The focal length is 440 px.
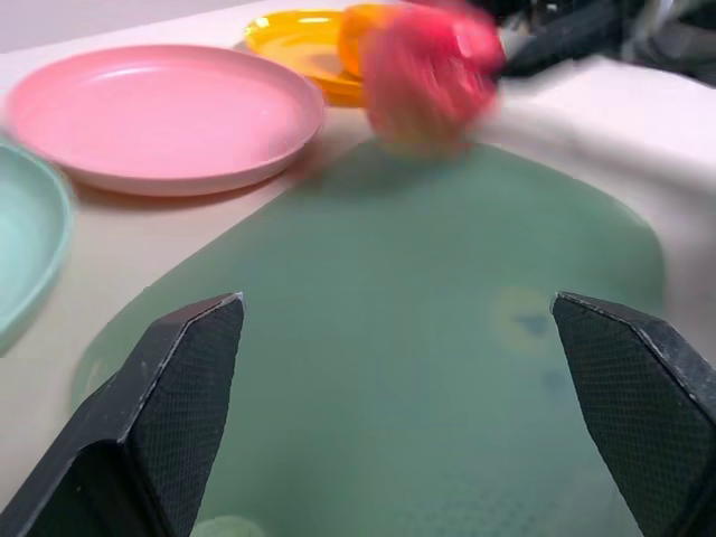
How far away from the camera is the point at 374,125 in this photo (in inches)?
9.90

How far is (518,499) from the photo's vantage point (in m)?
0.15

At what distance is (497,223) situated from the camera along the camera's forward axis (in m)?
0.27

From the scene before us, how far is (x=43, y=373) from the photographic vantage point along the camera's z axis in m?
0.16

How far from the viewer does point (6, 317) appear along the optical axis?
16.9cm

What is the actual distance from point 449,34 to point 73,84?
266mm

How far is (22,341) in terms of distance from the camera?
168mm

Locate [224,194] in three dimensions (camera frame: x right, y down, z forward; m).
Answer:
(-0.079, -0.045, 0.261)

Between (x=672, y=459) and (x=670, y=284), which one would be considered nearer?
(x=672, y=459)

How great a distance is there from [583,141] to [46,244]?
1.277ft

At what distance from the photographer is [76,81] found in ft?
1.02

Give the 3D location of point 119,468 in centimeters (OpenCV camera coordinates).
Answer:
(-3.1, 2.6, 5.6)

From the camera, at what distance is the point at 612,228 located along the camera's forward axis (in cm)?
27.8

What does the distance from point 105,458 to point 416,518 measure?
0.12 metres

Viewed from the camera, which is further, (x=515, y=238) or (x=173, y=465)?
(x=515, y=238)

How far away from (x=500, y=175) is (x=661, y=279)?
120 millimetres

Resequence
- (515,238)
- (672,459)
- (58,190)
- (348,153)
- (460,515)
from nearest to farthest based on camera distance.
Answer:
(672,459), (460,515), (58,190), (515,238), (348,153)

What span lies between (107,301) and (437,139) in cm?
17.9

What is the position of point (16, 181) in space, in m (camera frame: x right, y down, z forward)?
(-0.175, -0.045, 0.223)

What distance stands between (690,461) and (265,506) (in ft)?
0.37

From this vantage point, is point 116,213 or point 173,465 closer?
point 173,465

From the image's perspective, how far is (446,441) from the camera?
16.1 cm

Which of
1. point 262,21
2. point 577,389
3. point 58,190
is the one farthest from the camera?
point 262,21
